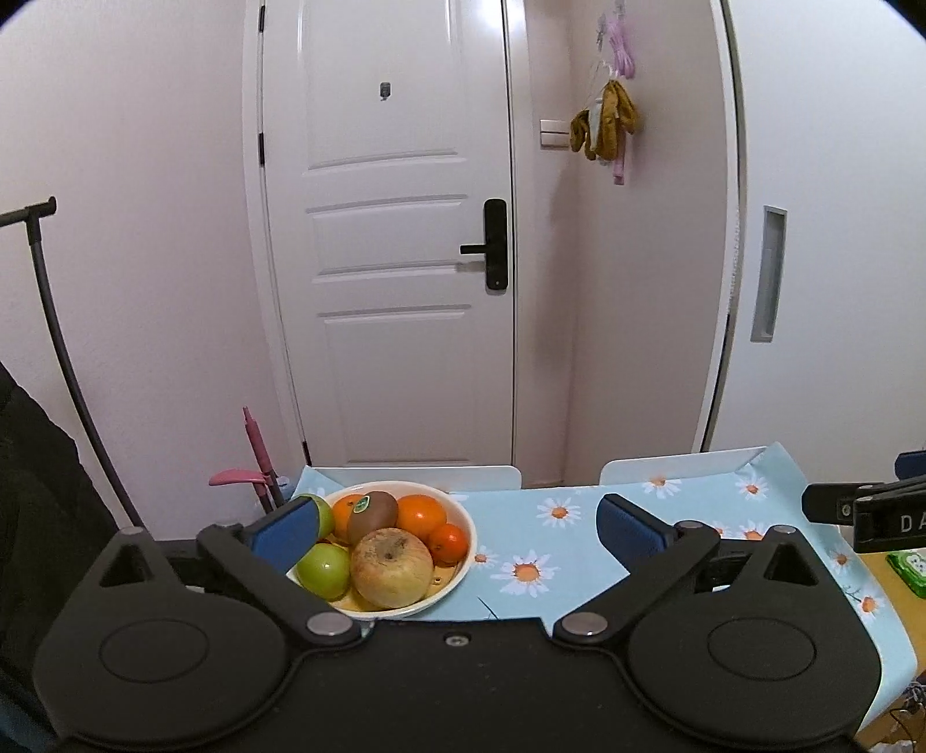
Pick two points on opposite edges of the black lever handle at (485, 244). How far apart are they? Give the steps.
Real size ≈ 13.3 cm
Edges: (462, 245), (507, 244)
Size in pixels = √((507 - 462)² + (245 - 244)²) = 45 px
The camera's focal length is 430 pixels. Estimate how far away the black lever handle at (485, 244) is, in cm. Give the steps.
Distance from the camera = focal length × real size / size in pixels = 430 × 13.3 / 45 = 127.1 cm
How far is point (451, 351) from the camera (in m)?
1.383
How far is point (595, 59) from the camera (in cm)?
74.0
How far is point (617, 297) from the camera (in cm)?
92.4
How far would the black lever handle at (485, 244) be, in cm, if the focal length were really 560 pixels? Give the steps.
Distance from the camera = focal length × real size / size in pixels = 560 × 13.3 / 45 = 165.5 cm
